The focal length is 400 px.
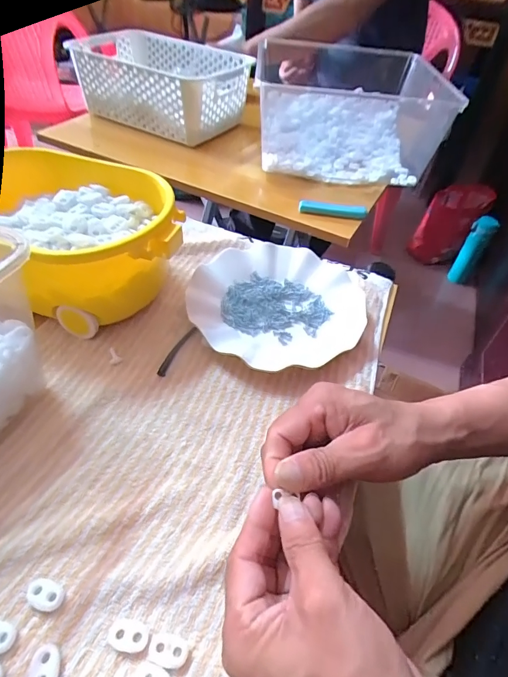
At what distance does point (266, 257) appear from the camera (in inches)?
18.91

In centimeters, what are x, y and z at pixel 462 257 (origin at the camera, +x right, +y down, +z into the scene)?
(68.3, -26.6, 132.3)

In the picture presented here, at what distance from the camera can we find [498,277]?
1317mm

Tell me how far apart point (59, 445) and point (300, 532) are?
0.20 metres

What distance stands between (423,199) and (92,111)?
1.13 meters

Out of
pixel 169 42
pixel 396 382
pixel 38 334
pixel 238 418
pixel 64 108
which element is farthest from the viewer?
pixel 64 108

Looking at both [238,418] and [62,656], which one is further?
[238,418]

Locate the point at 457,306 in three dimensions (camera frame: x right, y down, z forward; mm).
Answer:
(695, -109, 1376)

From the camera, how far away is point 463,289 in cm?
136.7

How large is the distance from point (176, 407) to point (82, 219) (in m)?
0.21

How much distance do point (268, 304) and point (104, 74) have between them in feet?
1.84

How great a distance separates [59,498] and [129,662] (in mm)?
113

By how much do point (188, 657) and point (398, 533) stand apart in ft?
0.78

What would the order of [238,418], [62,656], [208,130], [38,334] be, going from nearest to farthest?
1. [62,656]
2. [238,418]
3. [38,334]
4. [208,130]

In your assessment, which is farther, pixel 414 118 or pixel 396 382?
pixel 396 382

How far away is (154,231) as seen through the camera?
1.133 ft

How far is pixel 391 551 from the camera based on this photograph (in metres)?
0.39

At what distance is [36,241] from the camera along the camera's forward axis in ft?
1.23

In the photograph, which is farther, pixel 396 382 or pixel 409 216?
pixel 409 216

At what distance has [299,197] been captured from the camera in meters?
0.64

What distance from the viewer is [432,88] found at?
72.7cm

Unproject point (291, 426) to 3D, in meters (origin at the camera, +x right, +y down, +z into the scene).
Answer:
(0.025, 0.058, 0.266)

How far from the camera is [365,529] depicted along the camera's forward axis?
399 millimetres
